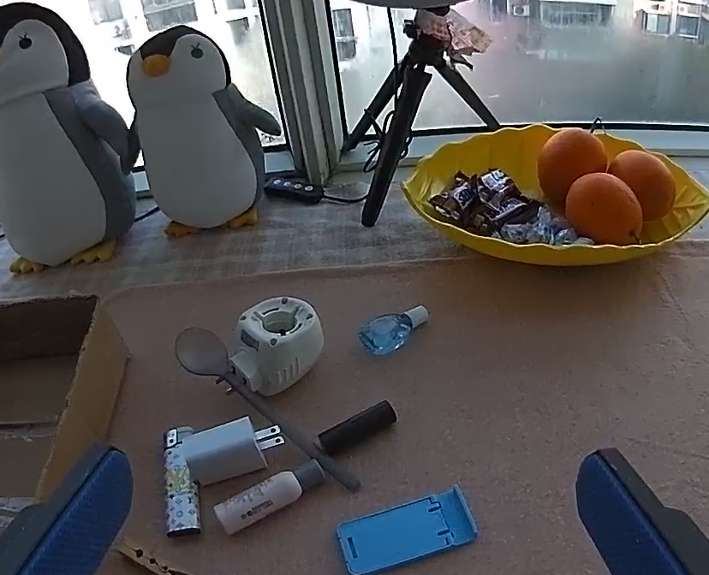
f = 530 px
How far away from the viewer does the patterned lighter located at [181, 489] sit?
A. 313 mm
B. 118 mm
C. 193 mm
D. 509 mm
A
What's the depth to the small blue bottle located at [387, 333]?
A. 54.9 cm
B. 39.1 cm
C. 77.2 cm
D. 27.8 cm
B
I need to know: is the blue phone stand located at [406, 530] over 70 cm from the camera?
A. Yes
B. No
B
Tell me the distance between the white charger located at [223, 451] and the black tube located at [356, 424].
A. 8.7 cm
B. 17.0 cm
A
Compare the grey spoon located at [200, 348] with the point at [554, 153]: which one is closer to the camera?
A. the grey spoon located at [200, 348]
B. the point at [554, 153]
A
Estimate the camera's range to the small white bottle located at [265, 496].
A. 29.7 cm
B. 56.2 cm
A
